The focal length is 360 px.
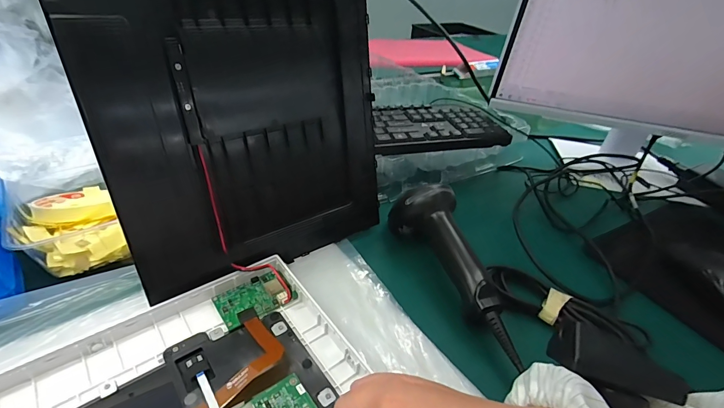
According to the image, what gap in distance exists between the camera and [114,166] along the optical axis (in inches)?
9.96

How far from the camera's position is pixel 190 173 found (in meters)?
0.287

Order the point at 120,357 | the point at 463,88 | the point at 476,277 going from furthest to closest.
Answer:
the point at 463,88
the point at 476,277
the point at 120,357

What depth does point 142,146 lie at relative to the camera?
25.9 centimetres

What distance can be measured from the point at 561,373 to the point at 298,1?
334mm

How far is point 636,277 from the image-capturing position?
1.533 feet

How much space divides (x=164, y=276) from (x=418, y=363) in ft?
0.712

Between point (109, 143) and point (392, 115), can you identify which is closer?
point (109, 143)

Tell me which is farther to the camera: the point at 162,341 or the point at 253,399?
the point at 162,341

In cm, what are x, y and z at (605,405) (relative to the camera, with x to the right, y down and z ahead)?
(13.0, 10.8, 19.1)

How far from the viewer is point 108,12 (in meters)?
0.229

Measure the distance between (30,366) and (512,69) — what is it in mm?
597

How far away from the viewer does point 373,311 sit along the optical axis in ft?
1.088

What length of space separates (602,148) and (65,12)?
2.519ft

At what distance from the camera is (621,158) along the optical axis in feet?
1.894

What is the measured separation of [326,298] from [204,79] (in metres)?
0.212

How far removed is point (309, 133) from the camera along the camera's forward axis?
347 millimetres

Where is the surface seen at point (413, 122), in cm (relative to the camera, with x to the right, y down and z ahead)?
(7.3, -11.6, 51.3)

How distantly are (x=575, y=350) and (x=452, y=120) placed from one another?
1.225 feet

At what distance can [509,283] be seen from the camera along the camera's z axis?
1.231 ft

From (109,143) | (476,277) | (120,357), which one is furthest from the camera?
(476,277)

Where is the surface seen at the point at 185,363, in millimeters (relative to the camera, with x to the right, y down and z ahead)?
(-131, 119, 271)

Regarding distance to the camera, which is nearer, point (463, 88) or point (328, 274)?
point (328, 274)
